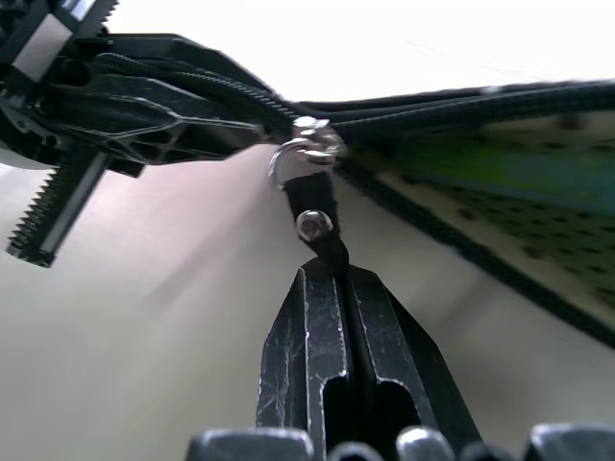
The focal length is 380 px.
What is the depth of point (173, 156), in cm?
11.2
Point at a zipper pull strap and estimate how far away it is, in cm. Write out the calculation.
Pixel: (321, 216)
Endpoints: (305, 177), (326, 263)
Span in the image = sqrt((326 - 305)^2 + (263 - 177)^2) = 89 px
True span: about 2.0 cm
Distance from the camera = focal length * true span / span in the image = 380 * 2.0 / 89 = 8.5 cm
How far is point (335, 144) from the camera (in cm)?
8.5
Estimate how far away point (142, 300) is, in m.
0.170
